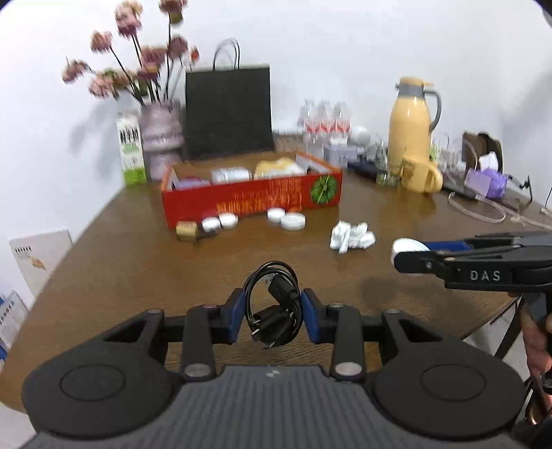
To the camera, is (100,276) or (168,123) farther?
(168,123)

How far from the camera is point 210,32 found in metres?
0.64

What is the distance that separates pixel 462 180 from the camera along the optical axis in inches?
27.32

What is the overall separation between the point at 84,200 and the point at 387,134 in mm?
1238

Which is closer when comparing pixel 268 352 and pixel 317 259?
pixel 268 352

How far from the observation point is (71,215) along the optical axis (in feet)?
2.58

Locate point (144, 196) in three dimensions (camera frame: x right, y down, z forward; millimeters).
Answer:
(-334, -89, 599)

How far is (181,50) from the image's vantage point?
1.712 ft

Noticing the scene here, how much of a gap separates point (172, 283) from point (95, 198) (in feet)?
2.51

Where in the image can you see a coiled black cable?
(274, 304)

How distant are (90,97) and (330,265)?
3.055 ft

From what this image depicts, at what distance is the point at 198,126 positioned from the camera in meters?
0.69

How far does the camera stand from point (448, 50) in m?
0.80

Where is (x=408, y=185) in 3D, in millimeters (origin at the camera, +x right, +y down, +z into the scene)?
(350, -120, 601)

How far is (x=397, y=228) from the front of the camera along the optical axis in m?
0.41

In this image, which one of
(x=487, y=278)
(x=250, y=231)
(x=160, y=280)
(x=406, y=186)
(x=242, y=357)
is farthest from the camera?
(x=406, y=186)

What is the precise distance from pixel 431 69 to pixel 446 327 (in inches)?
46.41

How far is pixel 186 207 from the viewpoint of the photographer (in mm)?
404
